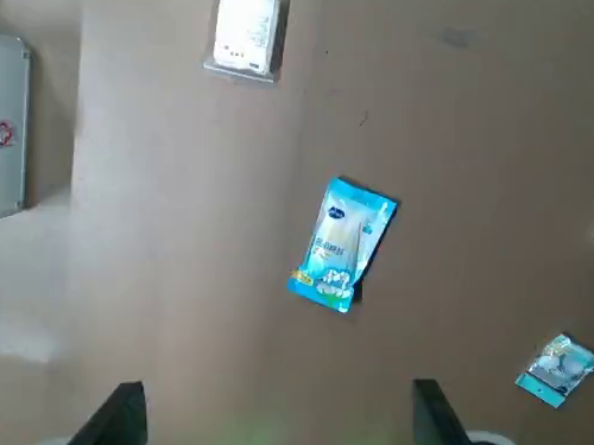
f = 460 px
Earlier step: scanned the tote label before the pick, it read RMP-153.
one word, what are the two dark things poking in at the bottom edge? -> gripper
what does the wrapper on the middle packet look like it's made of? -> glossy plastic film
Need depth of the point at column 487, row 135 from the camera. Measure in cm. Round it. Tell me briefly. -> 58 cm.
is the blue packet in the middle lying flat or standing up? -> lying flat
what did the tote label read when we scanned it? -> RMP-153
